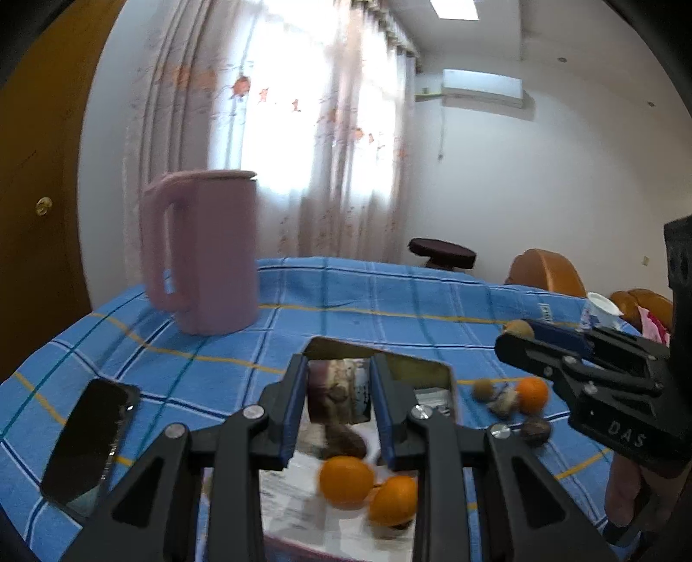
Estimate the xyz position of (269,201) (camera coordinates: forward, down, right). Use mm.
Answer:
(1163, -446, -326)

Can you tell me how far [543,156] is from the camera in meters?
1.678

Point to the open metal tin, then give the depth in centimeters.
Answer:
(432, 371), 24.8 centimeters

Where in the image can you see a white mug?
(598, 309)

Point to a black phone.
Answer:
[90, 437]

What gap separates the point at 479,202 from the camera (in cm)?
218.6

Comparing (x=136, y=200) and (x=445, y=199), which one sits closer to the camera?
(x=136, y=200)

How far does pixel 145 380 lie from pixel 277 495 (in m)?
0.188

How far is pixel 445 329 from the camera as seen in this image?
0.396m

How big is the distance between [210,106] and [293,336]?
911 mm

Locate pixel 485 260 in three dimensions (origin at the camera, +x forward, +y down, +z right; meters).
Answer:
(2.294, -0.352, 1.450)

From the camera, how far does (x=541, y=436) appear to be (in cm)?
16.2

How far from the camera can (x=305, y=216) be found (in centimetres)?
141.4

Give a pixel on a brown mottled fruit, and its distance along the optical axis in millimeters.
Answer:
(344,440), 167 millimeters

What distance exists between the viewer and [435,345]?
357mm

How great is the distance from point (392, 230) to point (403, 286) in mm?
2012

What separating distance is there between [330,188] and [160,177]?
1.271 metres

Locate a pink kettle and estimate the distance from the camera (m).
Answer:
[207,250], 0.291 m

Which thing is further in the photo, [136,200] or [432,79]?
[432,79]

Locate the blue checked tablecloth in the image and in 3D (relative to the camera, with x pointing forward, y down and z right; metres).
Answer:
(389, 302), at (0.437, 0.012, 0.086)

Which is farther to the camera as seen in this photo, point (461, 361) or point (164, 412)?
point (461, 361)

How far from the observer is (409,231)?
2.591 metres

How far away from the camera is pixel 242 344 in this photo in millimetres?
313
